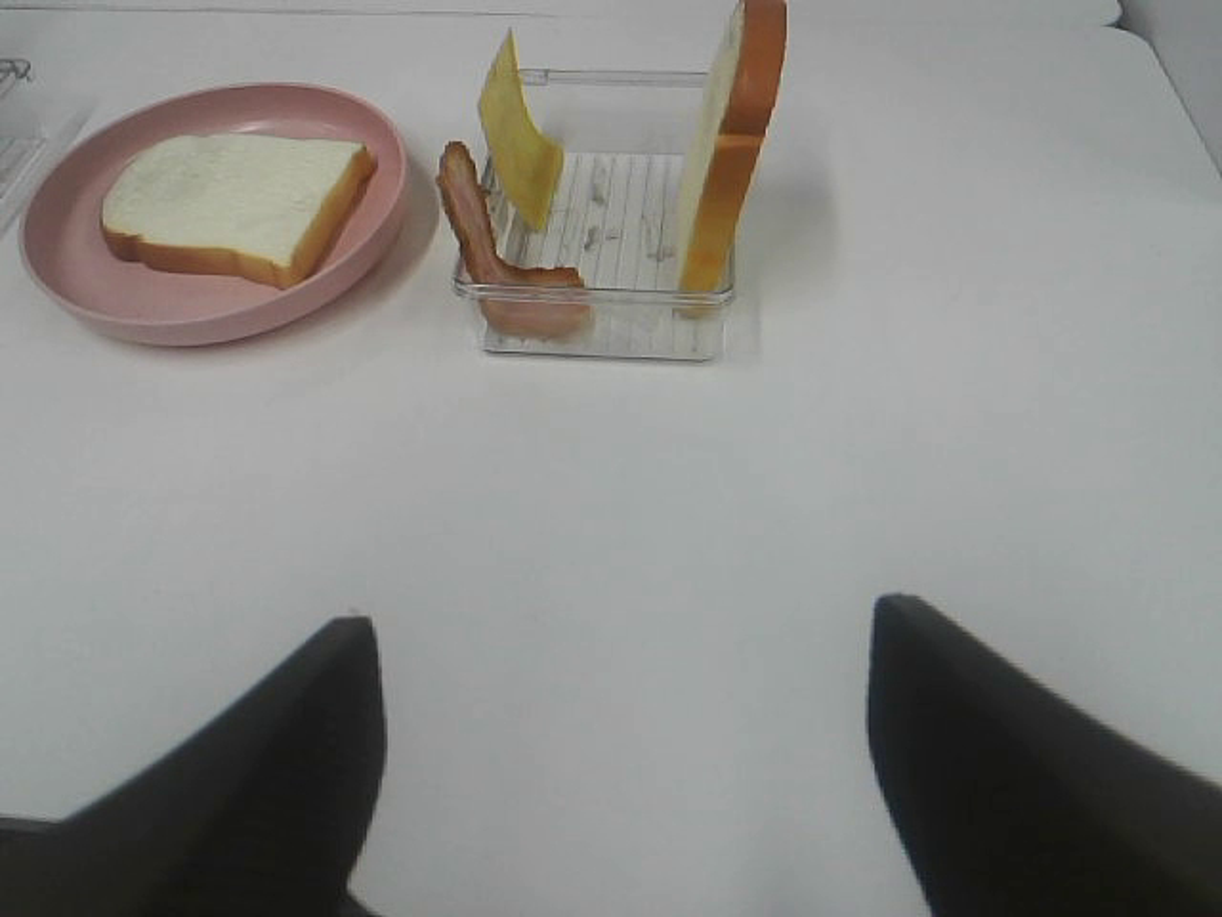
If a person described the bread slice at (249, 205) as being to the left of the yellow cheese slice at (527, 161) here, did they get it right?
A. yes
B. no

A.

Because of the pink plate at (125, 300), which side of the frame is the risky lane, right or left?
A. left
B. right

A.

